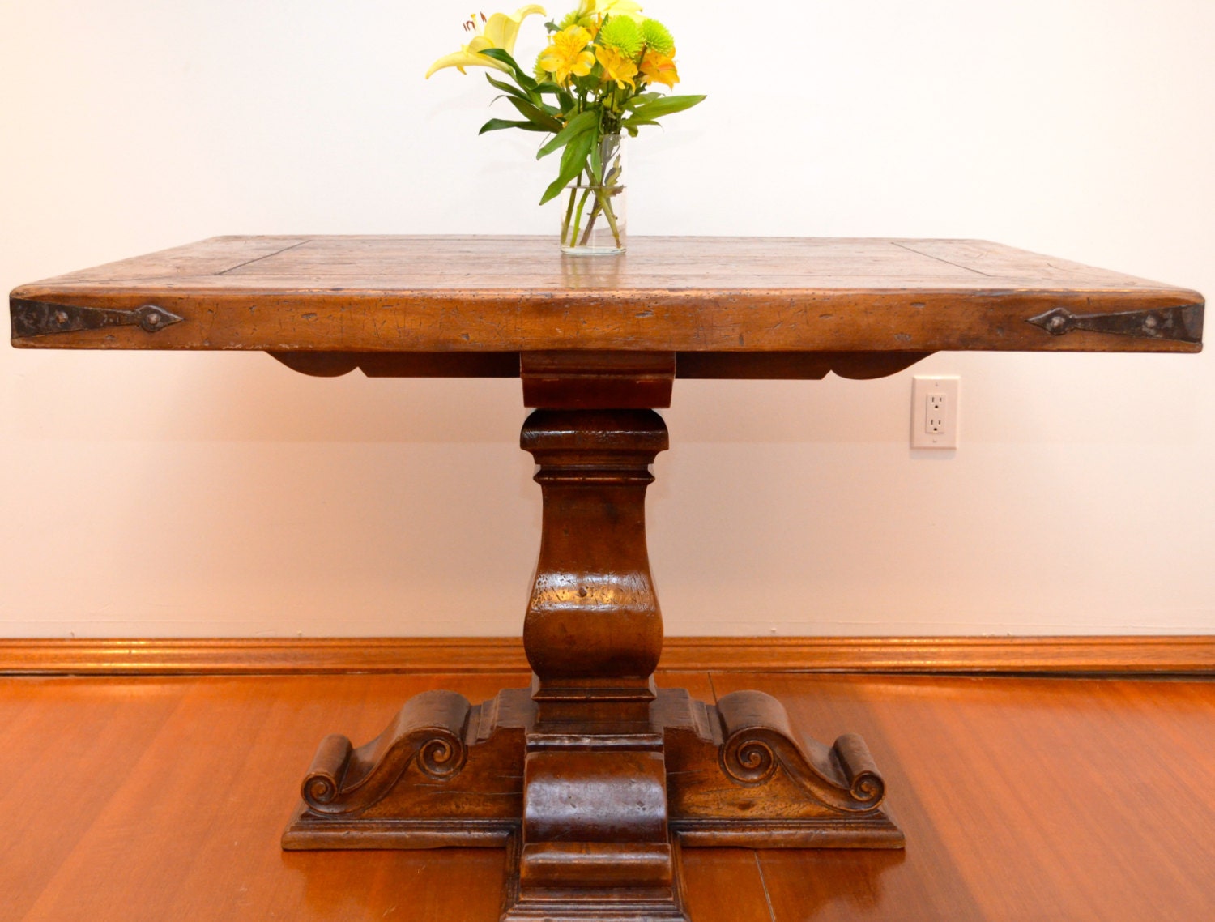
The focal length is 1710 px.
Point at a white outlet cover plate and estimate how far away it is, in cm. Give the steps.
Pixel: (945, 417)
Edge pixels: (932, 447), (937, 378)
Span in the image = √((937 - 932)² + (447 - 378)²) = 69 px
Actual span ≈ 10.9 cm
Distance from the camera = focal length · actual span / span in the image = 1710 · 10.9 / 69 = 270.1 cm
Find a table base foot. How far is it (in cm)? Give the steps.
Pixel: (593, 796)
Edge pixels: (306, 796), (884, 791)
Span in the image = √((884 - 306)² + (796 - 791)²) = 578 px
Actual span ≈ 73.7 cm
Distance from the camera = focal length · actual span / span in the image = 1710 · 73.7 / 578 = 218.0 cm
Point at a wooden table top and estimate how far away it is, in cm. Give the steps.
Pixel: (607, 296)
Edge pixels: (11, 296), (1202, 304)
Span in the image = √((1202 - 11)² + (304 - 296)²) = 1191 px
Actual span ≈ 126.8 cm
Distance from the camera = focal length · actual span / span in the image = 1710 · 126.8 / 1191 = 182.1 cm
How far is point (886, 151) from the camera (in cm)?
259.9
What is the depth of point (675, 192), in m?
2.607
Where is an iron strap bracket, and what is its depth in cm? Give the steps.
Pixel: (1129, 322)
Edge pixels: (1027, 321), (1202, 323)
Span in the image = √((1202 - 1027)² + (323 - 321)²) = 175 px
Actual span ≈ 18.5 cm
Distance from the camera = focal length · actual span / span in the image = 1710 · 18.5 / 175 = 180.8 cm
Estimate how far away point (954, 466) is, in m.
2.703
